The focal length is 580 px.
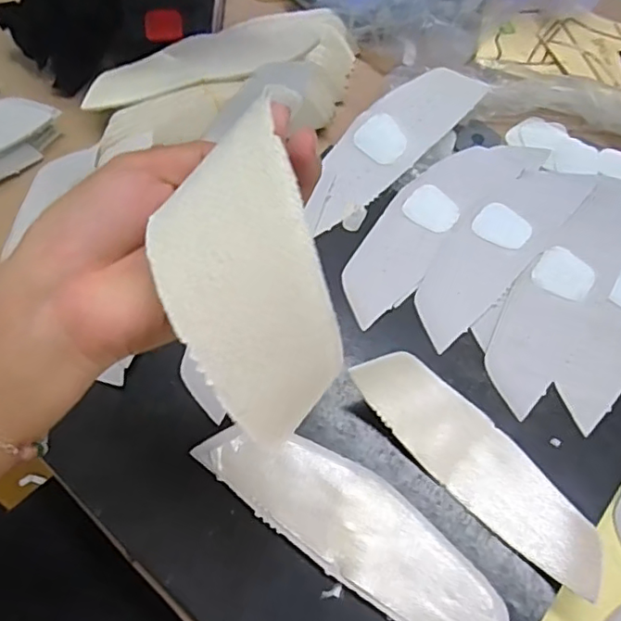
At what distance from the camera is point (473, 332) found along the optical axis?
0.390 m

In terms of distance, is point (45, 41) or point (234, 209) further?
point (45, 41)

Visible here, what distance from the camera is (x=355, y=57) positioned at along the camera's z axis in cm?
52.2

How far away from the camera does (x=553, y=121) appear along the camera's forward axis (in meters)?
0.492

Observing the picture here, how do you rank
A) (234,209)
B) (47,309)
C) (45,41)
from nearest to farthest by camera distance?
(234,209) < (47,309) < (45,41)

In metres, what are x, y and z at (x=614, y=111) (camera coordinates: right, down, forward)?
(0.237, -0.155, 0.450)

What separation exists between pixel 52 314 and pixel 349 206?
0.268 m

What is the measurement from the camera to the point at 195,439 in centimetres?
36.3

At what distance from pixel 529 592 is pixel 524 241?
0.739 ft

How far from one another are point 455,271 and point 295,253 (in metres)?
0.257

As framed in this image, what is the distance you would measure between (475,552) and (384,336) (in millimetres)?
143

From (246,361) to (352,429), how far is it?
20.1 centimetres

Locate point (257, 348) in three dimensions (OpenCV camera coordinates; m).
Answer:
(-0.017, 0.012, 0.180)

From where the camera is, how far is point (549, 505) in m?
0.339

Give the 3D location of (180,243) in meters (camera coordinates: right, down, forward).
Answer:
(-0.041, -0.021, 0.179)

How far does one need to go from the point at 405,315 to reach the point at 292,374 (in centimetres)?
22.3

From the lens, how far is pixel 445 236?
1.363ft

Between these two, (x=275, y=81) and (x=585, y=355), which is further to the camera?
(x=275, y=81)

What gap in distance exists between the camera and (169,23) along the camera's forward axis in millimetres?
466

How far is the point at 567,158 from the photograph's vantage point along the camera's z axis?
0.470 meters

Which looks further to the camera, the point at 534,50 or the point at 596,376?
the point at 534,50

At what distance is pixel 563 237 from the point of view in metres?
0.409

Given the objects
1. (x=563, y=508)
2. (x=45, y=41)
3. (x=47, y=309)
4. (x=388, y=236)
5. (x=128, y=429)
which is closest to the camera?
(x=47, y=309)
